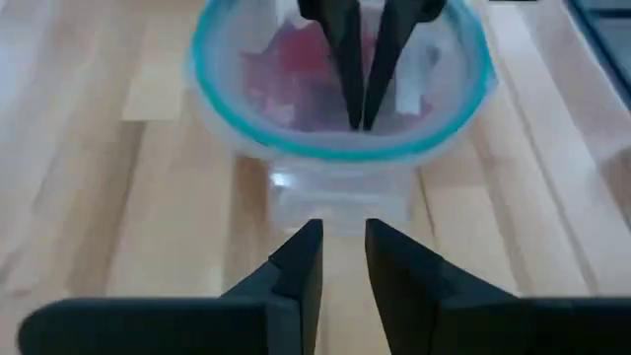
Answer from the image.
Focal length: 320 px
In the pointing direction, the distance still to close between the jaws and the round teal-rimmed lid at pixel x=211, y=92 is 6.7 cm.
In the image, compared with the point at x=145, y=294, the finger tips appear higher.
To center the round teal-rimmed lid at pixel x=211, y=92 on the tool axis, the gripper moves 6.3 cm left and 4.3 cm up.
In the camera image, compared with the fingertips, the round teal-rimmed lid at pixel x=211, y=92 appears higher.
